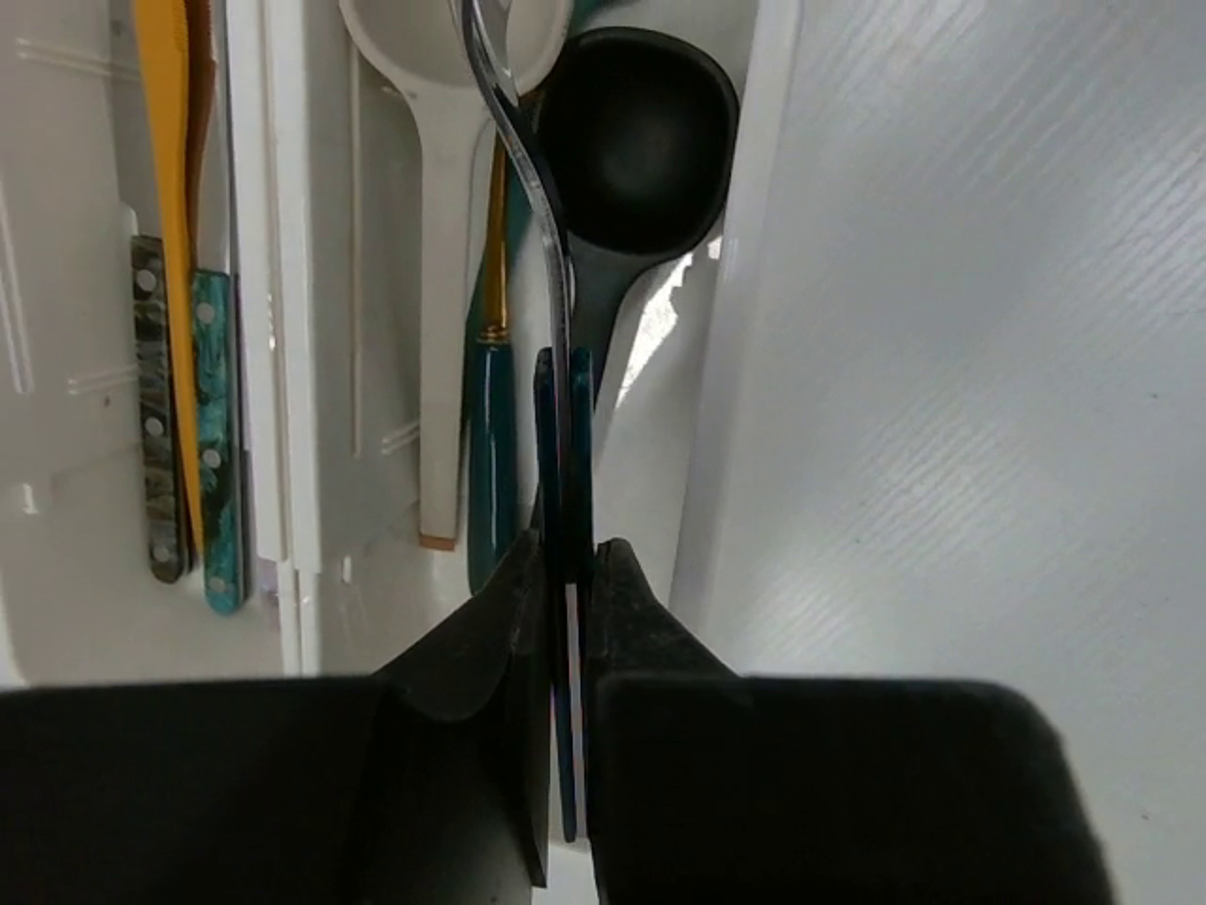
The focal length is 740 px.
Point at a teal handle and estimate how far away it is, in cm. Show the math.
Position in the image: (492, 410)
Opposite edges: (470, 466), (517, 466)
Apparent span = 517 − 470 = 47 px
True span ≈ 1.3 cm
Depth = focal length × true span ÷ apparent span = 740 × 1.3 ÷ 47 = 20.5 cm
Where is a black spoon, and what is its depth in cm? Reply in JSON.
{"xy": [637, 108], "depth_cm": 16.0}
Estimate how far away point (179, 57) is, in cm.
19.0
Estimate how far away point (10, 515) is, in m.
0.201
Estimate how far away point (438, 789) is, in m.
0.051
